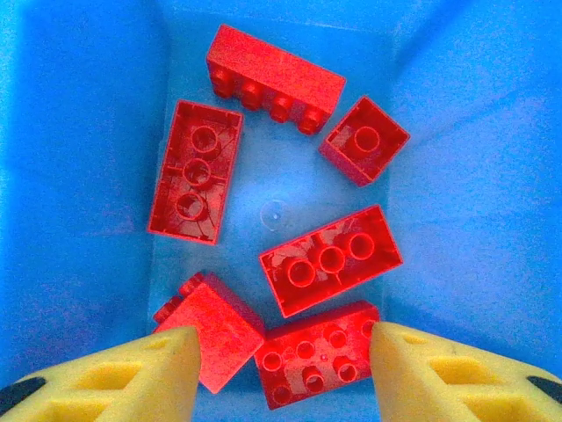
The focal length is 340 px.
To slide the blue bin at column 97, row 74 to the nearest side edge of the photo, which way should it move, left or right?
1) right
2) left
2
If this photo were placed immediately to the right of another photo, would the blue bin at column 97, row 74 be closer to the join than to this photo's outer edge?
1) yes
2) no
1
